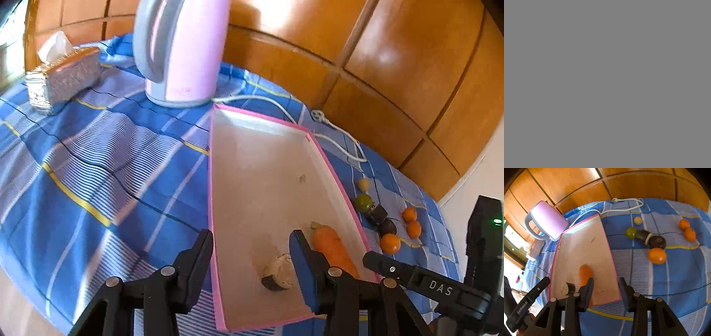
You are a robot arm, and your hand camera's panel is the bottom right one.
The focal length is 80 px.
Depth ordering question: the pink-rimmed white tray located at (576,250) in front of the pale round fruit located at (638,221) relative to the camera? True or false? False.
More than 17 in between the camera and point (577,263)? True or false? False.
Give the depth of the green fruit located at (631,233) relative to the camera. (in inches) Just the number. 7.0
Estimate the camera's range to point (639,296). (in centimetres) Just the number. 7.4
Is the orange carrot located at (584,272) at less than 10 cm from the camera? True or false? False.
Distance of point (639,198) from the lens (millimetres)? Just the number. 293
